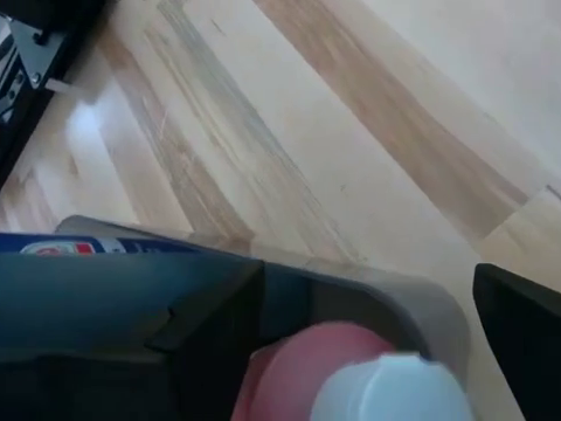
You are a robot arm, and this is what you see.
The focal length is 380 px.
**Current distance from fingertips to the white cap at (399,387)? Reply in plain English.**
The distance separating the white cap at (399,387) from the fingertips is 1.6 in.

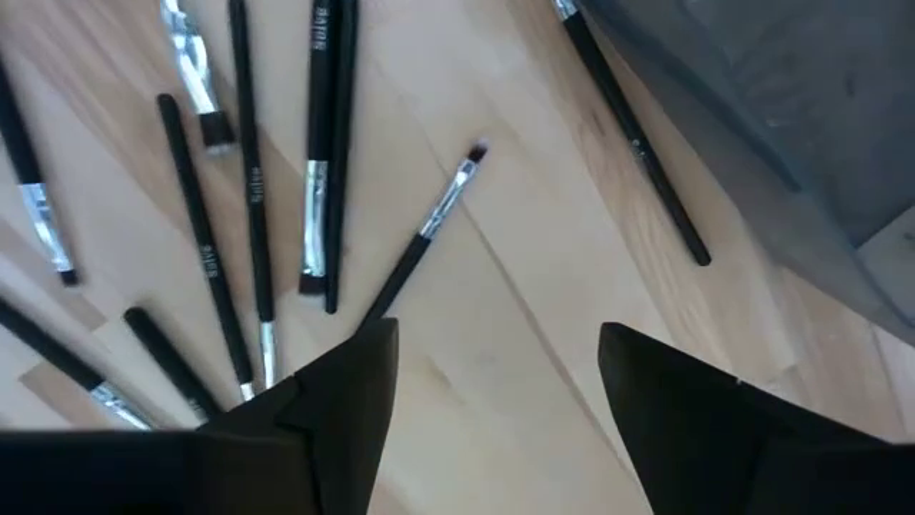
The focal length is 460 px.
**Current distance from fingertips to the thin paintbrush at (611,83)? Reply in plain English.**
The distance separating the thin paintbrush at (611,83) from the fingertips is 3.9 in.

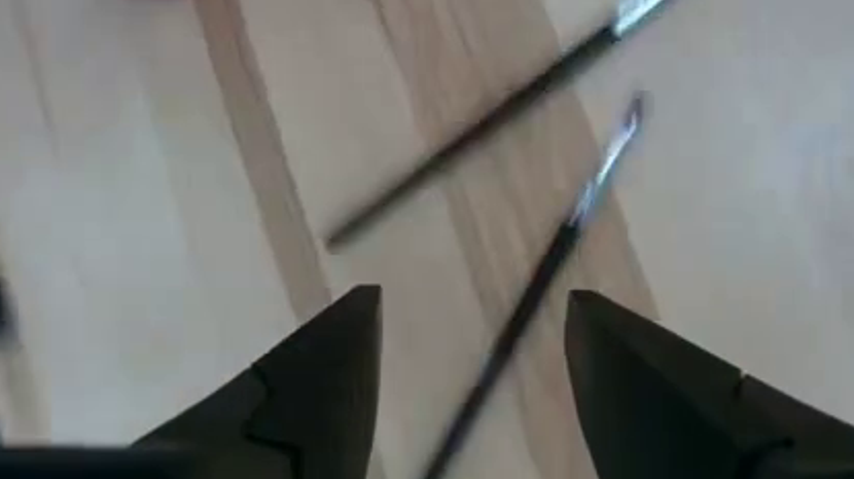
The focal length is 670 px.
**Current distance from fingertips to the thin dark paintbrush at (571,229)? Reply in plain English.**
The distance separating the thin dark paintbrush at (571,229) from the fingertips is 3.2 in.

